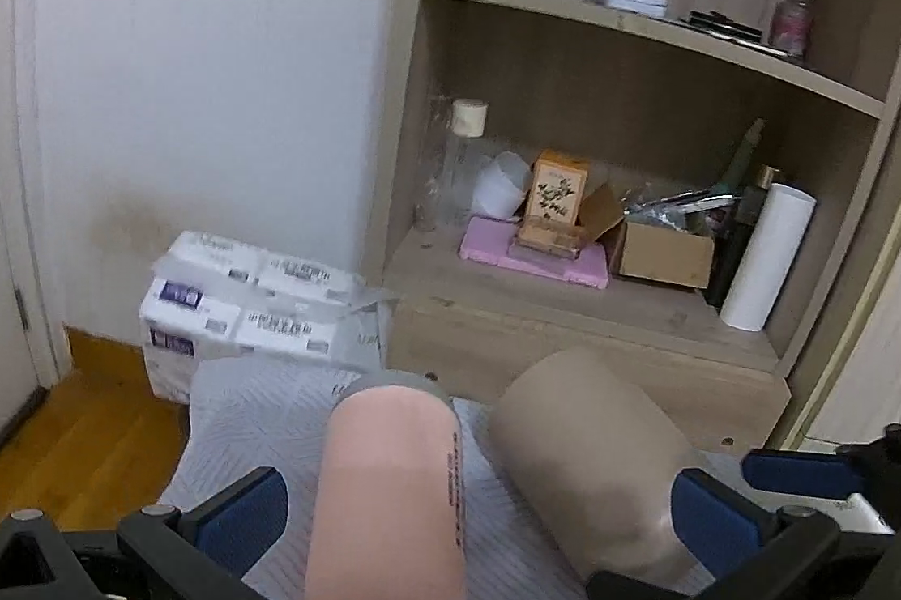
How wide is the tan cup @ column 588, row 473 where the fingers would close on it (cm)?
7

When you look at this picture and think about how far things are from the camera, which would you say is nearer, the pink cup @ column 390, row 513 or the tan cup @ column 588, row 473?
pink cup

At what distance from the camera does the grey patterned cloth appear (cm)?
31

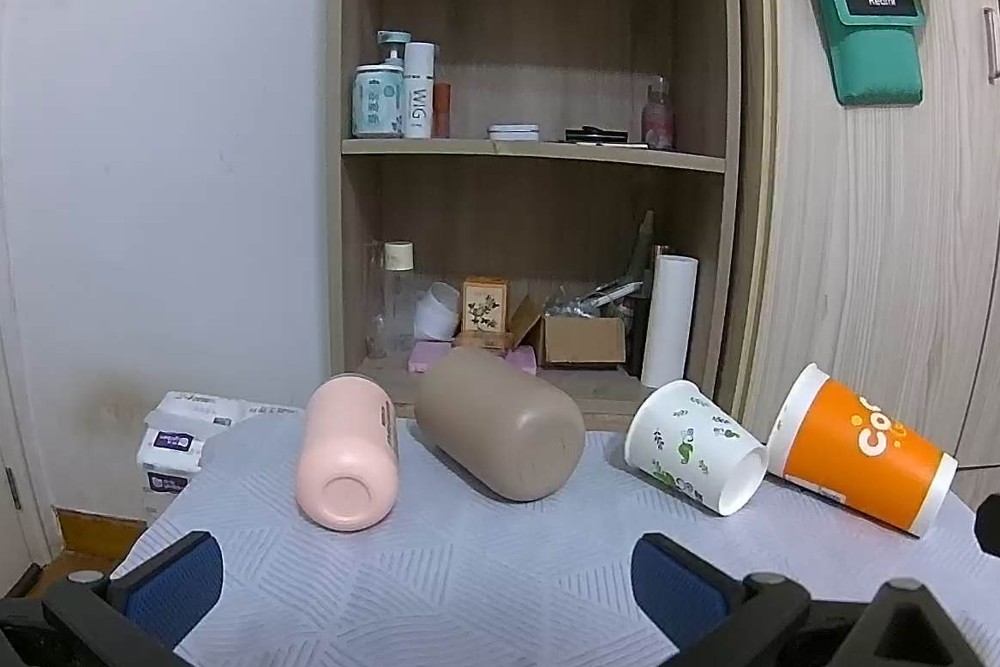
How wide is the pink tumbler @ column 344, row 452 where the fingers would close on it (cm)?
6

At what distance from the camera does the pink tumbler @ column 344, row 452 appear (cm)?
35

